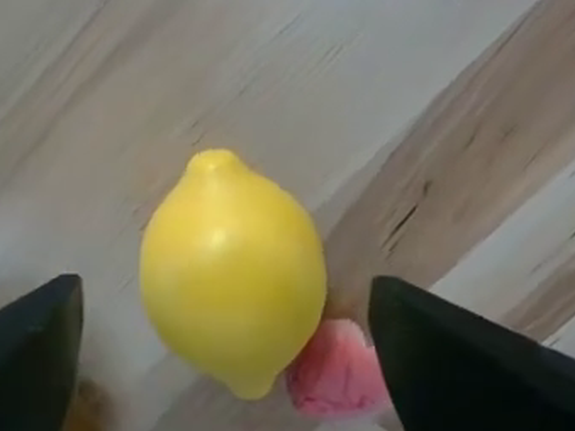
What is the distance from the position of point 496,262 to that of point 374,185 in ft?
0.155

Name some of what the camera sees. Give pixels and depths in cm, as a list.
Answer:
- yellow lemon (234,272): 11.6 cm

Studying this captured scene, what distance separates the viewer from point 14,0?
0.385ft

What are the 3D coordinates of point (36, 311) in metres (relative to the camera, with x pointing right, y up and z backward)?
(-0.039, -0.015, -0.080)

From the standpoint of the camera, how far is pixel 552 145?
0.168 metres

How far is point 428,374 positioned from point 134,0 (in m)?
0.101

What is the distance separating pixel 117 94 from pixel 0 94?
0.028m

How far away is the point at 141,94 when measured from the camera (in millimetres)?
132

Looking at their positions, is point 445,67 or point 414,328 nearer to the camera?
point 414,328

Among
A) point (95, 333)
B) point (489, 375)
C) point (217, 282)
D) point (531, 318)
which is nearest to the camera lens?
point (489, 375)

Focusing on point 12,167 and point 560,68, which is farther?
point 560,68

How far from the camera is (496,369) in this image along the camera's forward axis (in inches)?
3.03

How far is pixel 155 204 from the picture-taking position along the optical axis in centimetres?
14.1

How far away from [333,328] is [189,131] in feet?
0.216

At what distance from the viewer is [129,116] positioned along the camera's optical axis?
5.23 inches

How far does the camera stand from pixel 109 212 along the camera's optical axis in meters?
0.139

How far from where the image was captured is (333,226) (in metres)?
0.157

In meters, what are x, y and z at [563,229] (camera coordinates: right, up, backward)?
(0.080, -0.004, -0.178)
